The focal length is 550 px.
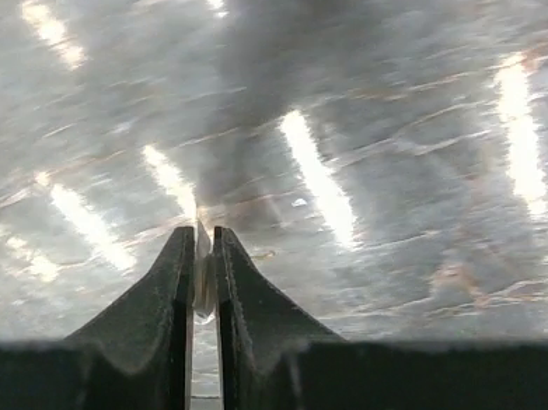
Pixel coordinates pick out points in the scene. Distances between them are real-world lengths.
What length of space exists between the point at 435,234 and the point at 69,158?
10.8 centimetres

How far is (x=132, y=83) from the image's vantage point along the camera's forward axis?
130 mm

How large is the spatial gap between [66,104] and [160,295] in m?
0.068

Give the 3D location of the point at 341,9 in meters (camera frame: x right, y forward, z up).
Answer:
(0.013, 0.108, 0.039)

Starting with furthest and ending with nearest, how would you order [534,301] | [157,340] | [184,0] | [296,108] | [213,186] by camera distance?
[534,301] → [213,186] → [296,108] → [184,0] → [157,340]

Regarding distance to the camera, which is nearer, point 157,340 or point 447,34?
point 157,340

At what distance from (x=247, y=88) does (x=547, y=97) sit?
0.210 ft

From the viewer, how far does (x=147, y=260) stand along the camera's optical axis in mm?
198

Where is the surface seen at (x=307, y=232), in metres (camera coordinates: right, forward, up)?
(0.010, 0.171, -0.008)

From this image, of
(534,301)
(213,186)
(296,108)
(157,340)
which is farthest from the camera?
(534,301)

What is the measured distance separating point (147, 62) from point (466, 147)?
7.8 cm

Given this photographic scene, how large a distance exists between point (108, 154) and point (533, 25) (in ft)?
0.354

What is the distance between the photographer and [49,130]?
147mm

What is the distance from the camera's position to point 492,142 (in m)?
0.133

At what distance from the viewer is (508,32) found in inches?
4.31

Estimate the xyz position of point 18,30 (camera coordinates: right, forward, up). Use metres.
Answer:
(-0.060, 0.120, 0.041)

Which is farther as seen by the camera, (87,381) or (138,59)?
(138,59)

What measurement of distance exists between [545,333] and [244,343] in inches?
6.26

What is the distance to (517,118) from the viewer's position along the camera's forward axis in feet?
0.414

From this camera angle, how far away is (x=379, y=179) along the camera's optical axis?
0.148m

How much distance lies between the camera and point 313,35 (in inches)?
4.49

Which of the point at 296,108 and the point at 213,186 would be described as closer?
the point at 296,108

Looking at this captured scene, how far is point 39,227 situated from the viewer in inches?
7.43
